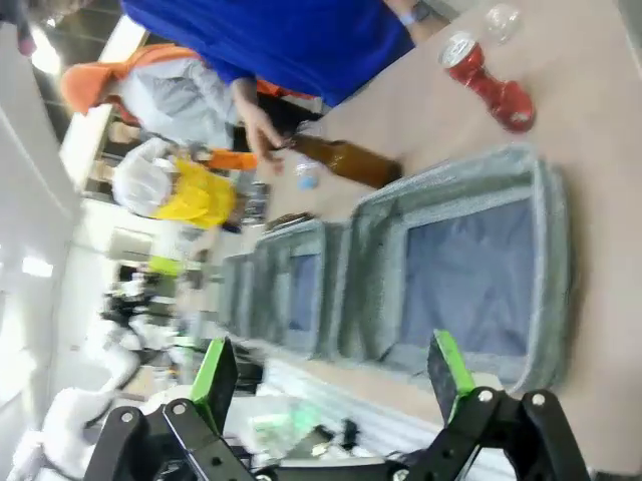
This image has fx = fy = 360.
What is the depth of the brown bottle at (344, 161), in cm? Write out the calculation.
True size ≈ 5.0 cm
Edges: (339, 176), (352, 144)
Apparent size = √((352 − 339)² + (176 − 144)²) = 35 px
Distance from the camera = focal length × true size / apparent size = 360 × 5.0 / 35 = 51.4 cm
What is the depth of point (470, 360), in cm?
36.4
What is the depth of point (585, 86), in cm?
29.2
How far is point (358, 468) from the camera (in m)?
0.07
